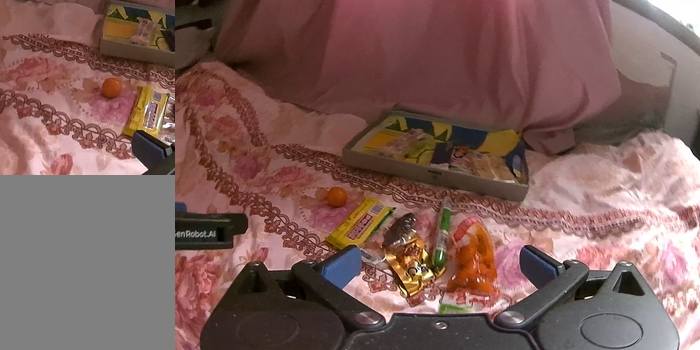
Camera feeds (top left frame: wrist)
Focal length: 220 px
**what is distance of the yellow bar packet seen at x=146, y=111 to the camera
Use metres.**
0.314 m.

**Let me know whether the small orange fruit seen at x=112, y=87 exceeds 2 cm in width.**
Yes.

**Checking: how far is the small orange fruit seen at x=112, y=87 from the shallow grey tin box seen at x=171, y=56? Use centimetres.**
14.7 cm.

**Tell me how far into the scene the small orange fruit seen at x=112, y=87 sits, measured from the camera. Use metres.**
0.345 m.

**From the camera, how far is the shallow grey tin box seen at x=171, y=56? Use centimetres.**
38.4 cm.

